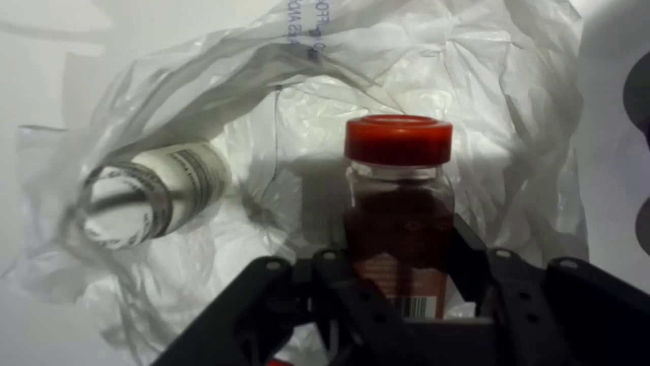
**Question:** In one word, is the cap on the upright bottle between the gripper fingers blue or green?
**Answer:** Red

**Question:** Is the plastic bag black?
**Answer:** No, it's whitish.

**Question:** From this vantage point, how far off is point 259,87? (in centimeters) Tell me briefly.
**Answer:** The camera is separated from point 259,87 by 21.7 cm.

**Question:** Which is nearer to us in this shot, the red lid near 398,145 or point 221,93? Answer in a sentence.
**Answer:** In the depth comparison of the red lid near 398,145 and point 221,93, the closer one is the red lid near 398,145.

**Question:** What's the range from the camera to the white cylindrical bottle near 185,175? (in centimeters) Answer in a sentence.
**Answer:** The range from the camera to the white cylindrical bottle near 185,175 is 19.1 cm.

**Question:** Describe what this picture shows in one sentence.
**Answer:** A black gripper is around an upright bottle with a barcode on its label, while a white cylindrical container lies on its side nearby in a crinkled plastic bag.

